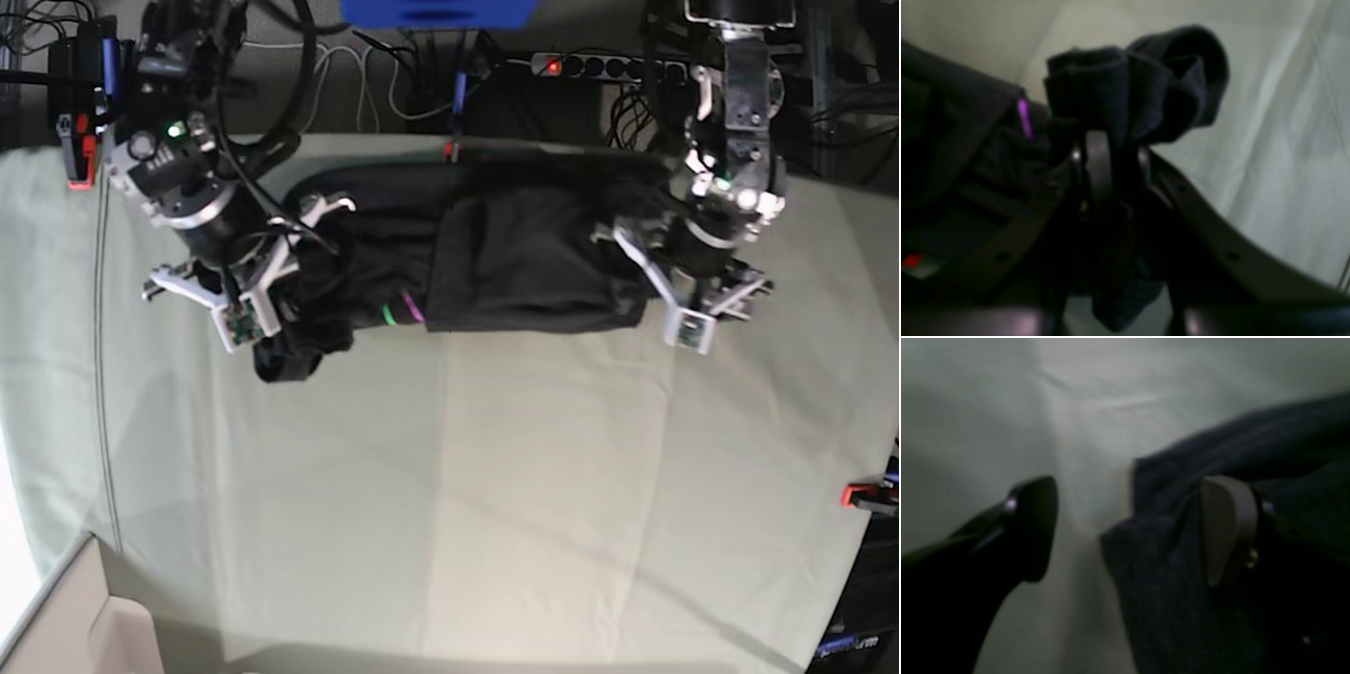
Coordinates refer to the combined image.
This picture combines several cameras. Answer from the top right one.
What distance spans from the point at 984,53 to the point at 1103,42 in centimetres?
11.4

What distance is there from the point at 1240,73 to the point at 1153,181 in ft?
0.76

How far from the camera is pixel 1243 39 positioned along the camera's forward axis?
27.5 cm

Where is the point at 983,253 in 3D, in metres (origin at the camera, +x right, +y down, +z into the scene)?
(-0.033, 0.020, 0.059)

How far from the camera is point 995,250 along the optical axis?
6.0 cm

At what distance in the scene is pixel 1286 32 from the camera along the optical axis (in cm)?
28.2

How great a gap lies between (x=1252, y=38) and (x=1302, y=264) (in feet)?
0.77

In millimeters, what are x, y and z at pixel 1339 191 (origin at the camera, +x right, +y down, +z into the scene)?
(217, 24, 264)

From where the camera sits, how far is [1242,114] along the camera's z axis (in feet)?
0.86

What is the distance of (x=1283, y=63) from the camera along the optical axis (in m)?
0.28

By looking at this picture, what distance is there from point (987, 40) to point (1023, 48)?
0.117ft

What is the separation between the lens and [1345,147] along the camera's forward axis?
10.68 inches

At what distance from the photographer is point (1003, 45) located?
0.796 feet

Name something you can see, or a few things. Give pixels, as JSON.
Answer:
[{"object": "t-shirt", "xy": [1142, 89]}]

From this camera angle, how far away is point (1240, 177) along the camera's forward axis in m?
0.26
